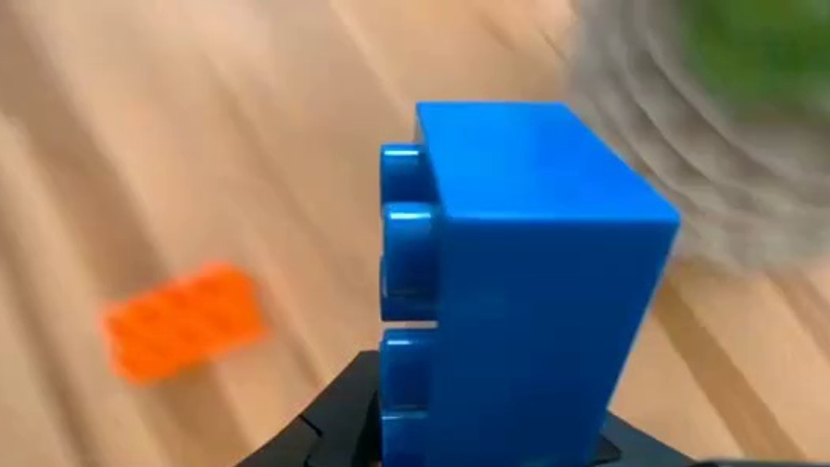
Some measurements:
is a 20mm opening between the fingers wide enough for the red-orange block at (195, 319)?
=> No.
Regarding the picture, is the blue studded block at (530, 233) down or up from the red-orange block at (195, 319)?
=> up
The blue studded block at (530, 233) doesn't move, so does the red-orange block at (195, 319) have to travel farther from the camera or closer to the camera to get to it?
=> closer
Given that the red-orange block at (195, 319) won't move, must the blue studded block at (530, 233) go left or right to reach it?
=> left
